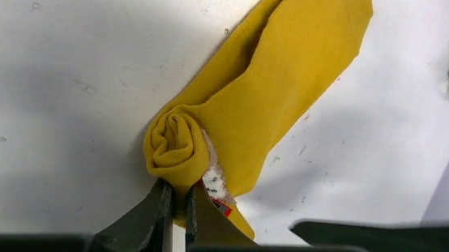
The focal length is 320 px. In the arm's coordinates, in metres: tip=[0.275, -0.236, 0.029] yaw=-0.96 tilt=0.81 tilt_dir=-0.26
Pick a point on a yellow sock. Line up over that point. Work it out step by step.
Yellow sock: at (301, 36)
Where the gripper would land: (160, 165)
Error right in the picture ≈ 0.093 m
Error up in the picture ≈ 0.062 m
Picture right, in the arm's axes = (cos(yaw), sin(yaw)) = (cos(-0.96), sin(-0.96)) = (0.574, -0.819)
Picture up, in the arm's axes = (-sin(yaw), cos(yaw)) = (0.819, 0.574)
Move = error right * picture right + error up * picture up = 0.093 * (0.574, -0.819) + 0.062 * (0.819, 0.574) = (0.104, -0.041) m
Goal = tip + move = (0.275, -0.236) + (0.104, -0.041) = (0.379, -0.277) m
Distance to move = sqrt(0.104^2 + (-0.041)^2) = 0.112 m
Lined up to begin with (within 0.02 m)? 0.112 >= 0.02, so no
